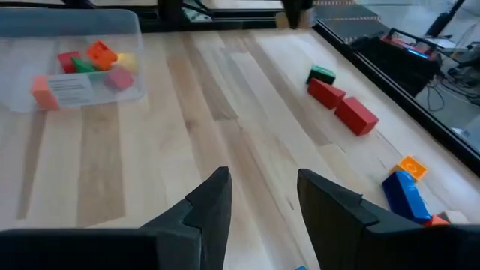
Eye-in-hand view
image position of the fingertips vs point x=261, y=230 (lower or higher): higher
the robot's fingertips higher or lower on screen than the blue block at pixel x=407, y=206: higher
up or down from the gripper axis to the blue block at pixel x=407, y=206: down
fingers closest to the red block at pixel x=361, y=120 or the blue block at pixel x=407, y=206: blue block
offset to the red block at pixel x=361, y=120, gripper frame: right 6.8 inches / down 2.2 inches / forward 10.7 inches
